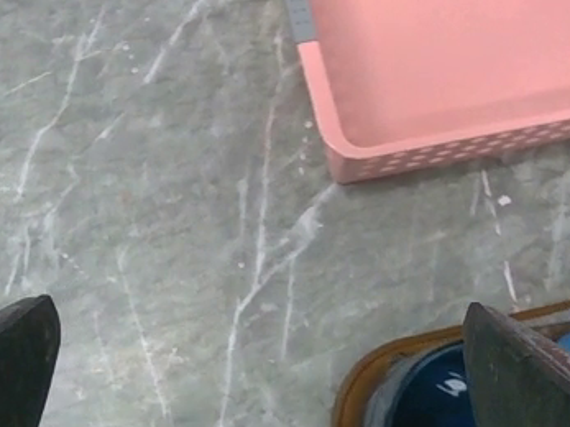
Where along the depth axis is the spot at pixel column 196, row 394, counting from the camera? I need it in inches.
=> The depth is 15.6 in.
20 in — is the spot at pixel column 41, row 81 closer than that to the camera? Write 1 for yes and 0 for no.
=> 1
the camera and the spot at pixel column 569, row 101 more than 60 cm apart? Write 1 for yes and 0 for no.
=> 0
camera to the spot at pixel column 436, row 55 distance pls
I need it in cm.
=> 44.9 cm.
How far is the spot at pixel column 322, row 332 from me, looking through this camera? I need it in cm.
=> It's 40.9 cm away.
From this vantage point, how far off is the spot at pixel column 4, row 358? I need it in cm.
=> It's about 12.2 cm away.
